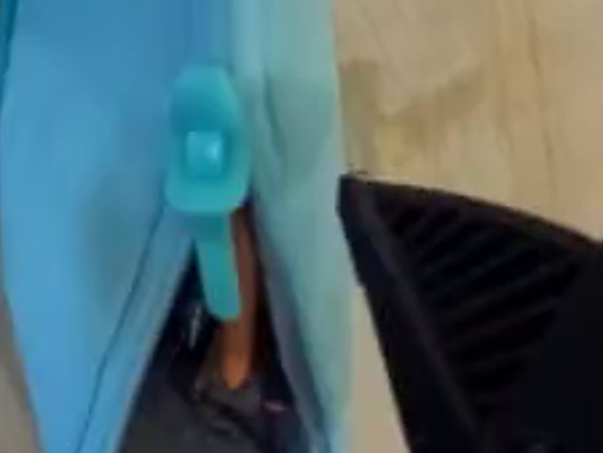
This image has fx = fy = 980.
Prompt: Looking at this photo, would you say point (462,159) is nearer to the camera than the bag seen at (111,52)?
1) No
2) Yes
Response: 1

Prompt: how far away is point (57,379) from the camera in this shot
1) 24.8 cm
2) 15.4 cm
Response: 1

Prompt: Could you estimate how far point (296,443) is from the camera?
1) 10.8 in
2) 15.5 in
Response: 1

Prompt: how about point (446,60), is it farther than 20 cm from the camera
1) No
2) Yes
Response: 2

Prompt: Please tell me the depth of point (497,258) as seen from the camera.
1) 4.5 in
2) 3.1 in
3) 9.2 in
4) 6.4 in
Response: 4

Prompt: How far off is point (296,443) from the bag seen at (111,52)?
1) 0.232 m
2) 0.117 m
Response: 2

